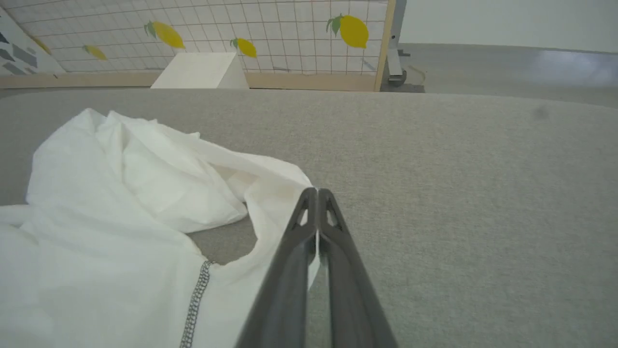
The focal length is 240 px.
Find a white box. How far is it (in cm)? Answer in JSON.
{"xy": [198, 70], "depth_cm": 74.3}
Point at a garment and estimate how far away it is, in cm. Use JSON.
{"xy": [121, 193], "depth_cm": 19.3}
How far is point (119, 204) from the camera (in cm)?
18.9
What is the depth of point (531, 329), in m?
0.137
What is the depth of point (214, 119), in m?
0.275
